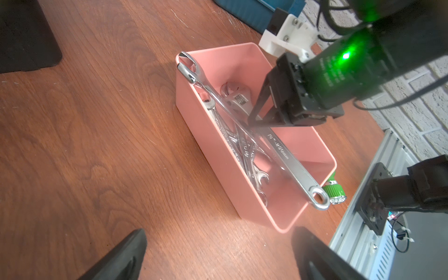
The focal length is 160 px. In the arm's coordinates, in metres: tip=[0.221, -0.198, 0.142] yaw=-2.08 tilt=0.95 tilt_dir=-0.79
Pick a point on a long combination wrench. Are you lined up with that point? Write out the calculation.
Long combination wrench: at (191, 70)
Where the gripper would land if lowered vertically: (185, 224)
Error right in the picture ≈ -0.022 m, ignoring height (the point only appears right of the landing spot because of the viewpoint)
Error up in the picture ≈ 0.165 m
Picture right, in the arm's axes = (cos(yaw), sin(yaw)) = (cos(-2.08), sin(-2.08)) = (-0.487, -0.873)
Picture up, in the arm's axes = (-sin(yaw), cos(yaw)) = (0.873, -0.487)
Move = error right · picture right + error up · picture up = -0.022 · (-0.487, -0.873) + 0.165 · (0.873, -0.487) = (0.155, -0.061) m
Goal = tip + move = (0.221, -0.198) + (0.155, -0.061) = (0.376, -0.259) m
Length of the move = √(0.155² + (-0.061)²) = 0.167 m
Lined up (within 0.02 m)? 0.167 ≥ 0.02, so no
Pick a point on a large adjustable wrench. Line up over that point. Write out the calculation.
Large adjustable wrench: at (285, 157)
Where the gripper would land if lowered vertically: (185, 224)
Error right in the picture ≈ 0.115 m
Error up in the picture ≈ 0.077 m
Picture right, in the arm's axes = (cos(yaw), sin(yaw)) = (cos(-2.08), sin(-2.08)) = (-0.487, -0.873)
Picture up, in the arm's axes = (-sin(yaw), cos(yaw)) = (0.873, -0.487)
Move = error right · picture right + error up · picture up = 0.115 · (-0.487, -0.873) + 0.077 · (0.873, -0.487) = (0.011, -0.138) m
Goal = tip + move = (0.221, -0.198) + (0.011, -0.138) = (0.232, -0.336) m
Length of the move = √(0.011² + (-0.138)²) = 0.138 m
Lined up before the move (within 0.02 m)? 0.138 ≥ 0.02, so no
